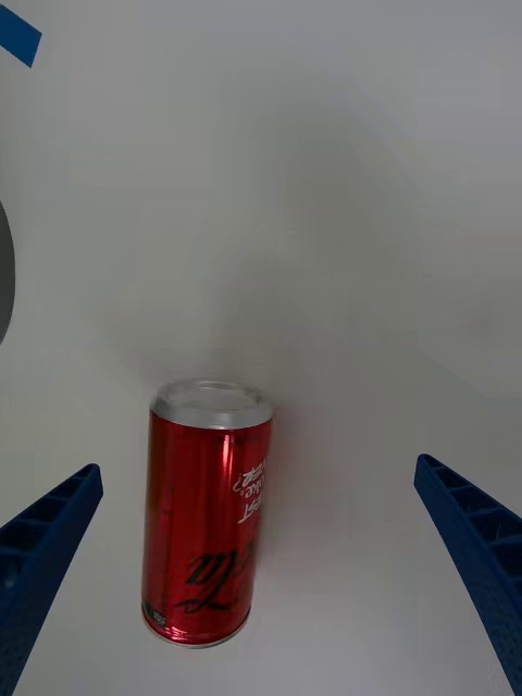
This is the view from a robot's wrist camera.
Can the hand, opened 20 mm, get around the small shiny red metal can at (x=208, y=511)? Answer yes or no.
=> No.
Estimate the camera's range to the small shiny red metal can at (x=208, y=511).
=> 6.6 in.
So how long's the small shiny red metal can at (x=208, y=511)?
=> 4.5 in.
